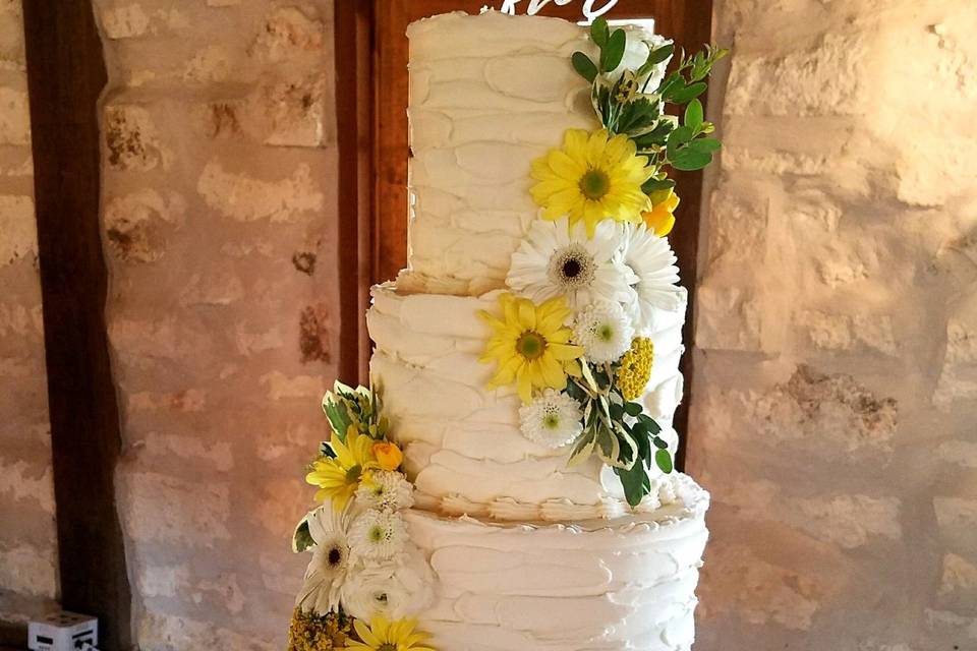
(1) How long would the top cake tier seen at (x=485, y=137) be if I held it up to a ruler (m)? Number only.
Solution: 0.184
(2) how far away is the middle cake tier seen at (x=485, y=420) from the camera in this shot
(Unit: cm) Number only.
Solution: 75.3
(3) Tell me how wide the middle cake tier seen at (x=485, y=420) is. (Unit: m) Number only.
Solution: 0.201
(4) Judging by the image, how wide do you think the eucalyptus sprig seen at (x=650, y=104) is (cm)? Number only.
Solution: 9.1
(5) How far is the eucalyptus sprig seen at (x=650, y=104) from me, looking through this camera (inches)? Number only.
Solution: 29.7
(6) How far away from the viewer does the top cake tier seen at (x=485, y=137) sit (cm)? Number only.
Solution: 74.5
